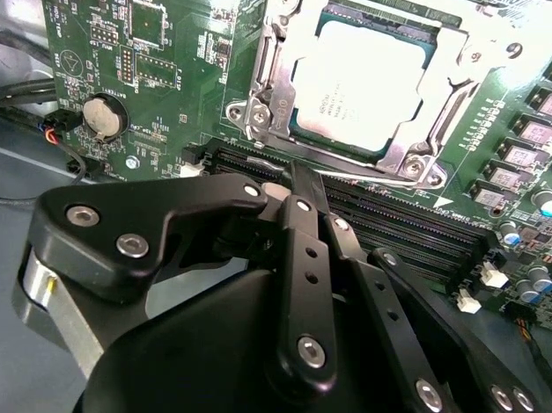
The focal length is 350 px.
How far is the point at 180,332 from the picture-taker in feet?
0.212

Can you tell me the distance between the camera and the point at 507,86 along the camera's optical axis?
0.425ft

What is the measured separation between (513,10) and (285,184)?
0.099 meters

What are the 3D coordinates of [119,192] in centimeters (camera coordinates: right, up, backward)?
(-3.8, 0.3, -8.4)

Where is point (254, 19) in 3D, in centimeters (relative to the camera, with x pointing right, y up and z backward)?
(-0.8, 7.5, -13.8)

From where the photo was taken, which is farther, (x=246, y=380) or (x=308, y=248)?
(x=308, y=248)

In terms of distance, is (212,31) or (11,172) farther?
(11,172)

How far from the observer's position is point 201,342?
0.065m

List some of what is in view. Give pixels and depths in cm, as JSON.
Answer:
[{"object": "cpu", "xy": [358, 78], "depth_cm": 13.3}, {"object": "coin battery", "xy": [105, 119], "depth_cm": 17.4}]

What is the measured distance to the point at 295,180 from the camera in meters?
0.137

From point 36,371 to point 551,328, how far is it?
244 mm

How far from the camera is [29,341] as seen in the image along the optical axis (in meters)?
0.128

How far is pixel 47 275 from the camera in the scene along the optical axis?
0.232 ft

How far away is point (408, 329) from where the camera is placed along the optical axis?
0.276 feet

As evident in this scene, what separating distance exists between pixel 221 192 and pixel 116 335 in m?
0.050

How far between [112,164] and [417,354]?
18.4 cm

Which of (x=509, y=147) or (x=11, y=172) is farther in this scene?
(x=11, y=172)

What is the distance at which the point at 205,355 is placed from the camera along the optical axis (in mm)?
63
